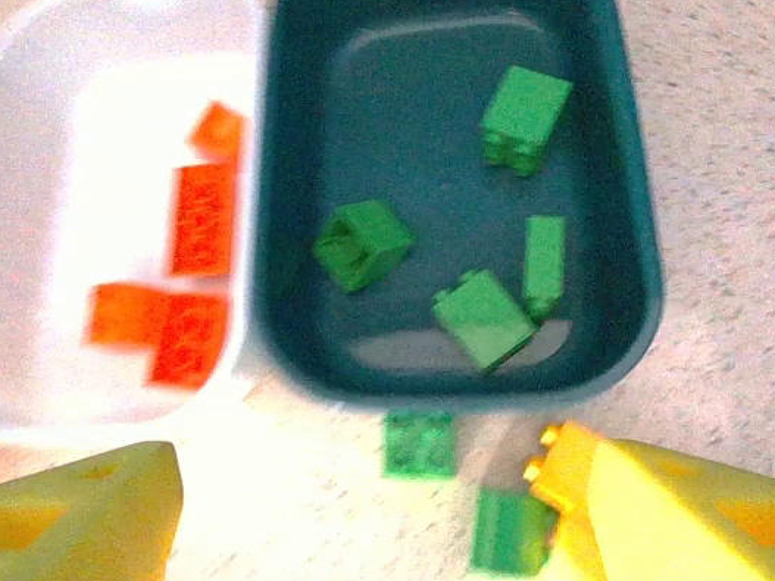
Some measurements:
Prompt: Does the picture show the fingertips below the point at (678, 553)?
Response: Nope.

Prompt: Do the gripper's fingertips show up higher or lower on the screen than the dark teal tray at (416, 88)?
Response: The gripper's fingertips are lower in the image.

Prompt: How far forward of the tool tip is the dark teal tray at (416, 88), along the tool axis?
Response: In the gripper's forward direction, the gap from the tips to the dark teal tray at (416, 88) measures 27.2 centimeters.

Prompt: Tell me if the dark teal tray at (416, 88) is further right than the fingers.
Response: yep

